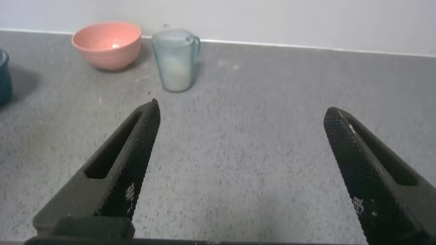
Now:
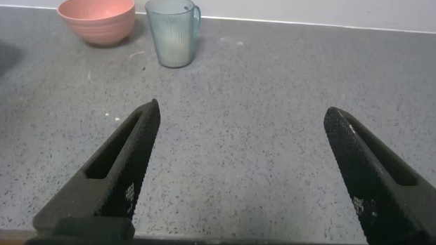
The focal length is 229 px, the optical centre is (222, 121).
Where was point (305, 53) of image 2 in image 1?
[296, 76]
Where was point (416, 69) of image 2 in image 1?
[396, 91]
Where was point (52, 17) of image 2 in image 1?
[64, 42]
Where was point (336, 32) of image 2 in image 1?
[325, 55]
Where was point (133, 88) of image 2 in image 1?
hidden
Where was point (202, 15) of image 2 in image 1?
[201, 41]
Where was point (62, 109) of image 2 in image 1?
[78, 133]
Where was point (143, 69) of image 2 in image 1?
[149, 93]
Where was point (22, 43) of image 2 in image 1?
[38, 68]
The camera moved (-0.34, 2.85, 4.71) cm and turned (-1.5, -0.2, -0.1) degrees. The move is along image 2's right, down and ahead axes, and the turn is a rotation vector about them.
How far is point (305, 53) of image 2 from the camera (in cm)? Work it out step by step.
Same point in image 1: (296, 76)
Lens distortion: small
Corrected for the turn = (296, 76) rotated by (1.5, 0.2, 0.1) degrees = (297, 70)
Parallax in y = 70 - 53 = 17 px
Pixels from centre = 70 - 121 = -51 px
Depth = (focal length * move down - pixels from centre * move ahead) / parallax = (229 * 2.85 - (-51) * 4.71) / 17 = (652.65 - (-240.21)) / 17 = 892.86 / 17 = 52.5 cm
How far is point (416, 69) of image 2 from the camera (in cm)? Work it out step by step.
Same point in image 1: (396, 91)
Lens distortion: small
Corrected for the turn = (396, 91) rotated by (1.5, 0.2, 0.1) degrees = (398, 85)
Parallax in x = 398 - 416 = -18 px
Pixels from centre = 398 - 222 = 176 px
Depth = (focal length * move right - pixels from centre * move ahead) / parallax = (229 * (-0.34) - 176 * 4.71) / (-18) = (-77.86 - 828.96) / (-18) = -906.82 / (-18) = 50.4 cm
